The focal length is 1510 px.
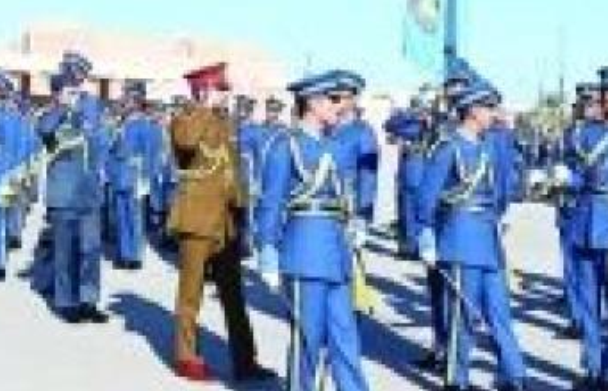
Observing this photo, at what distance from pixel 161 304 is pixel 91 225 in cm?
145

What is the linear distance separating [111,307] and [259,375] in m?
3.52

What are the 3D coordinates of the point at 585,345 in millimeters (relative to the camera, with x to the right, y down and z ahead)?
(1872, 999, 10223)

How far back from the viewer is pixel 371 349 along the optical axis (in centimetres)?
1177

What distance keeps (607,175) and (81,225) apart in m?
4.54

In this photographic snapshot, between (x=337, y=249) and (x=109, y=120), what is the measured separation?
1071 centimetres

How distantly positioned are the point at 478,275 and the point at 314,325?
1.81 metres

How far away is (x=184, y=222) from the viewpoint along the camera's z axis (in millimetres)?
10234

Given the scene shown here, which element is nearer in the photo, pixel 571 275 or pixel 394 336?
pixel 571 275

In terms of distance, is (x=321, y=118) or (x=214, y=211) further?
(x=214, y=211)

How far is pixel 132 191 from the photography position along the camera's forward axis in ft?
55.9

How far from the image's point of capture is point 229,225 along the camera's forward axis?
10.4m

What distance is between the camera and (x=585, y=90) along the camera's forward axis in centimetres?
1134

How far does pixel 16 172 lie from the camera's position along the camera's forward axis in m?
15.2

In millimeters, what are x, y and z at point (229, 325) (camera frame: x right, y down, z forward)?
(-504, 877, 10148)

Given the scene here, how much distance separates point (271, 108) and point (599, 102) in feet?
32.9

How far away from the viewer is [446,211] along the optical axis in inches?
379

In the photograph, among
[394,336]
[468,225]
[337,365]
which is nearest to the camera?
[337,365]

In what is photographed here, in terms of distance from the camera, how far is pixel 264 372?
10292 mm

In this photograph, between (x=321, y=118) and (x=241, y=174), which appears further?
(x=241, y=174)

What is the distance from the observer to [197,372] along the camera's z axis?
10038 mm

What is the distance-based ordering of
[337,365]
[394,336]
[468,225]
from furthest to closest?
[394,336] → [468,225] → [337,365]

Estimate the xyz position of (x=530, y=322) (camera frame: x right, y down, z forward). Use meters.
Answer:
(2.05, 1.15, 13.90)
